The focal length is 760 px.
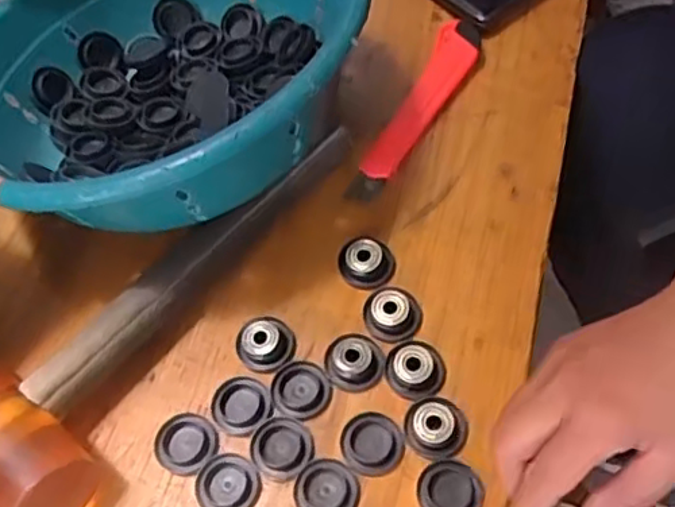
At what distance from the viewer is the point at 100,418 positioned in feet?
1.435

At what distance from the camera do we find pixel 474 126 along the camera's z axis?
51.5cm

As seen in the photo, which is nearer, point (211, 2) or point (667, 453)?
point (667, 453)

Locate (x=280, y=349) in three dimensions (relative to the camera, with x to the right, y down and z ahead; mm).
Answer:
(-33, 55, 438)

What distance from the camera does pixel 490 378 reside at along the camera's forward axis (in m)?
0.420

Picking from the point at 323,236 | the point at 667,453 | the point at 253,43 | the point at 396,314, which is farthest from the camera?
the point at 253,43

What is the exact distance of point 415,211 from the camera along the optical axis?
49.0 centimetres

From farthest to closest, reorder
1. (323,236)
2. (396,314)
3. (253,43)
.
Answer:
(253,43), (323,236), (396,314)

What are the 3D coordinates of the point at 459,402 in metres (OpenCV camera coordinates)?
(0.067, 0.082, 0.416)

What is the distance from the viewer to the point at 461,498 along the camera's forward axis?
1.272 ft

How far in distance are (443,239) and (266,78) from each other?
161 millimetres

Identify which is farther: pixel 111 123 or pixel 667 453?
pixel 111 123

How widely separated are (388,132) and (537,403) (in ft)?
0.768

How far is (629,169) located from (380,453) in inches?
13.87

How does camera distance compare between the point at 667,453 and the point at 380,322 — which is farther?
the point at 380,322

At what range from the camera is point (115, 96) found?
1.746ft

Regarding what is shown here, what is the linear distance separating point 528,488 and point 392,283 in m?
0.157

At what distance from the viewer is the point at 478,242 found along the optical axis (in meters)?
0.469

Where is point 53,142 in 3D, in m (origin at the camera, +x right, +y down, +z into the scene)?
(-0.192, -0.075, 0.525)

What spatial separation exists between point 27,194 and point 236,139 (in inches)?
4.29

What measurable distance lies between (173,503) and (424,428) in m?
0.139

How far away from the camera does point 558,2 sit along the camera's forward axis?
1.849ft

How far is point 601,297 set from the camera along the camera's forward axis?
685 mm
